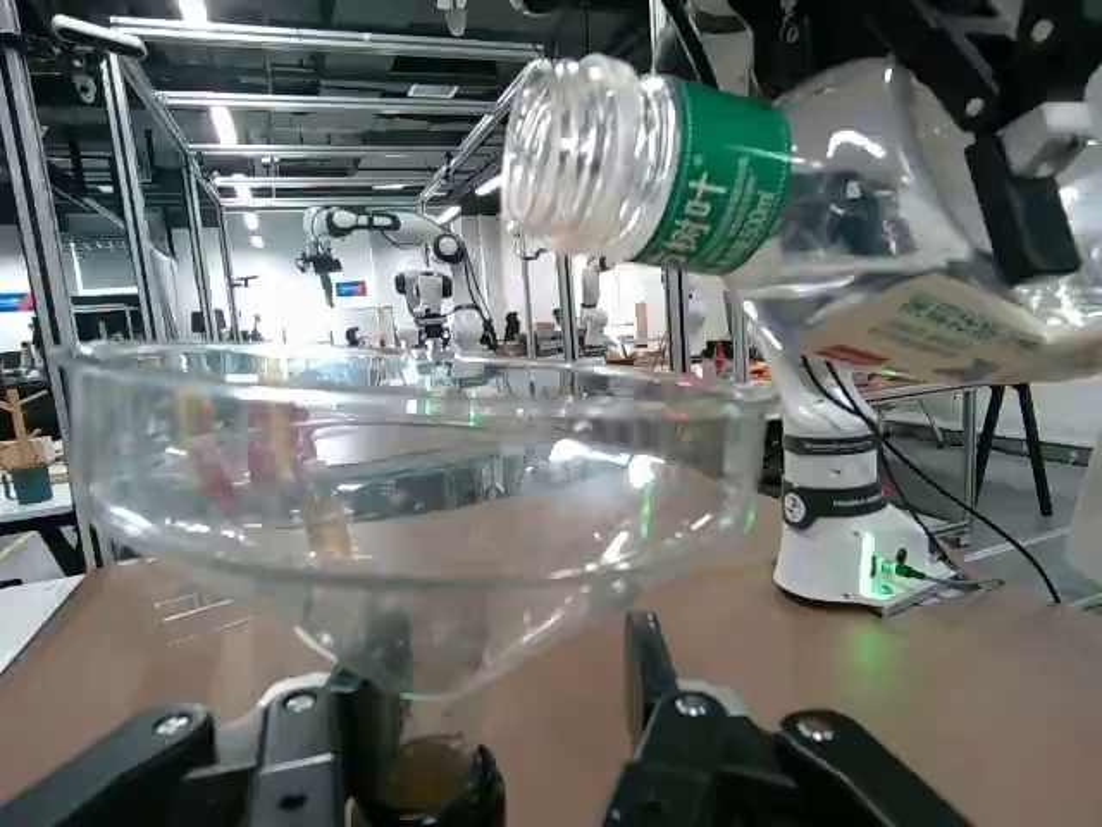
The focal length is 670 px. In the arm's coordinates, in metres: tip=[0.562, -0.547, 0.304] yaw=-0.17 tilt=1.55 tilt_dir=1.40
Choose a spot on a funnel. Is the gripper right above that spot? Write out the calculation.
Funnel: pixel (438, 512)
Going straight down, the gripper lands: below the image
Offset right in the image ~ -0.003 m
Offset up in the image ~ -0.052 m (measured in the arm's xy plane; from this camera angle, the point appears above the landing spot)
Image right, in the arm's axes = (cos(yaw), sin(yaw)) = (cos(-0.17), sin(-0.17)) = (0.986, -0.169)
Image up, in the arm's axes = (-sin(yaw), cos(yaw)) = (0.169, 0.986)
Move = offset right * image right + offset up * image up = -0.003 * (0.986, -0.169) + (-0.052) * (0.169, 0.986) = (-0.012, -0.051) m
Target = tip + move = (0.562, -0.547) + (-0.012, -0.051) = (0.550, -0.598) m
Distance to move = sqrt((-0.012)**2 + (-0.051)**2) = 0.052 m
Lined up (within 0.02 m)? 0.052 >= 0.02, so no
